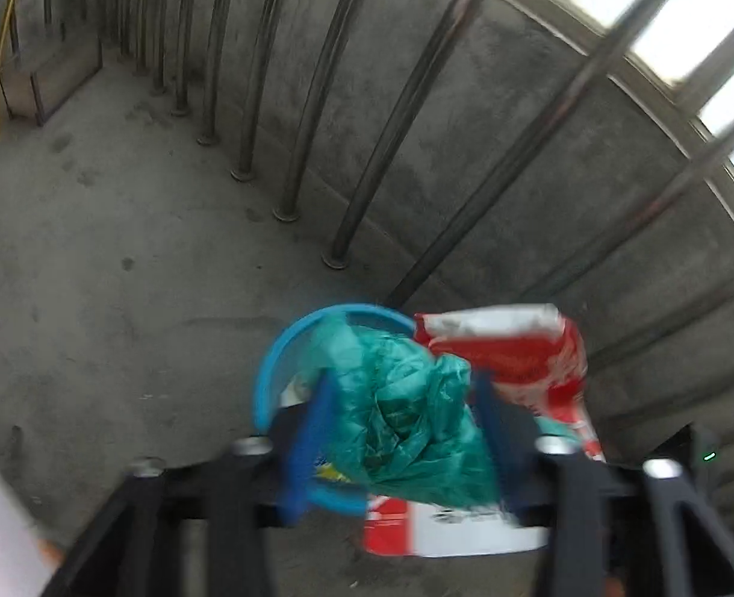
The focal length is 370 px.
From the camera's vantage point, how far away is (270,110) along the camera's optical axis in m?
0.767

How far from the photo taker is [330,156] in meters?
0.754

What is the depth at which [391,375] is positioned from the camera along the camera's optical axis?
11.9cm

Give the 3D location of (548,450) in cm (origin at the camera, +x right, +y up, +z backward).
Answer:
(4.1, -3.6, -7.4)

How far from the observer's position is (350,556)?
1.706 feet

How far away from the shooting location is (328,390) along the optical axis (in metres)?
0.110

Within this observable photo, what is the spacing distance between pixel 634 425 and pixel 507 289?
0.513 metres

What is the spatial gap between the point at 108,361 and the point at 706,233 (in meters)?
1.006

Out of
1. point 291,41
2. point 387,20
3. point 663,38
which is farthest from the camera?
point 291,41

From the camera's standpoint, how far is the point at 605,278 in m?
0.552

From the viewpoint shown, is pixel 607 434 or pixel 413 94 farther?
pixel 607 434

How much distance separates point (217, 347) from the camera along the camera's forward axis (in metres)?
0.607

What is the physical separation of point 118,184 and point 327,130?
487 millimetres

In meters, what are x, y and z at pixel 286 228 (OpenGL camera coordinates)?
(-0.173, 0.148, -0.767)

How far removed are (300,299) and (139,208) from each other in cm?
40.5

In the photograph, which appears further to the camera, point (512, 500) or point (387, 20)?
point (387, 20)

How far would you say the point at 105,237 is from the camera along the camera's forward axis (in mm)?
604

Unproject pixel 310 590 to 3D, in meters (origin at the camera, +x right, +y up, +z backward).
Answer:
(-0.108, -0.482, -0.468)

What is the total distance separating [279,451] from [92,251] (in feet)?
2.420

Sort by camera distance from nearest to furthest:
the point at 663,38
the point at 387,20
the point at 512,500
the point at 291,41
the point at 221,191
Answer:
the point at 512,500 → the point at 663,38 → the point at 387,20 → the point at 291,41 → the point at 221,191

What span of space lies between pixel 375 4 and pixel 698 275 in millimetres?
713

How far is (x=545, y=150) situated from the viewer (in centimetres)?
48.4
